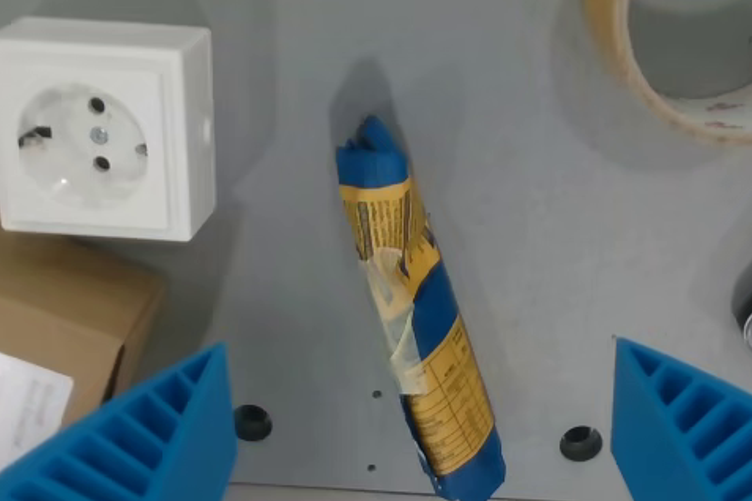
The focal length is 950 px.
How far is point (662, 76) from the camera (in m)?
0.339
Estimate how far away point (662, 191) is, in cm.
35.7
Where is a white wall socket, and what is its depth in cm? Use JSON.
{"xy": [101, 107], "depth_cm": 31.4}
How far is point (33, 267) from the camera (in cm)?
33.0
